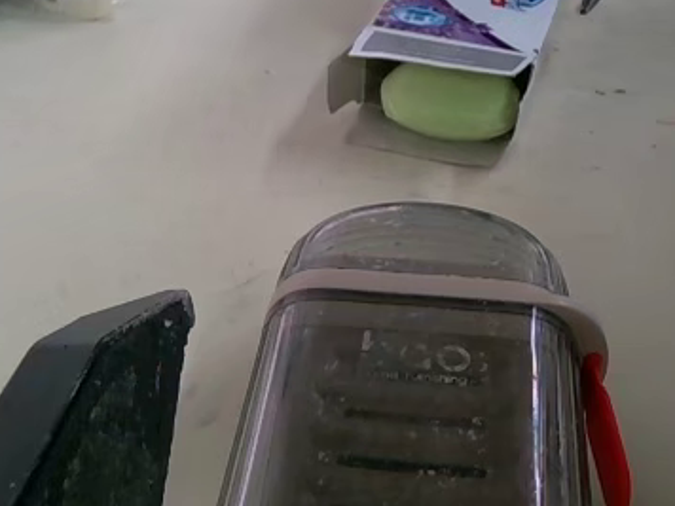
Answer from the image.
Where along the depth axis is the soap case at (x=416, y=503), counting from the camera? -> 114mm
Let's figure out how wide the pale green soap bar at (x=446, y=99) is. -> 24mm
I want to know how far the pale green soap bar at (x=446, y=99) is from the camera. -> 249mm
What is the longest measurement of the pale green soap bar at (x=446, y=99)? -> 46mm
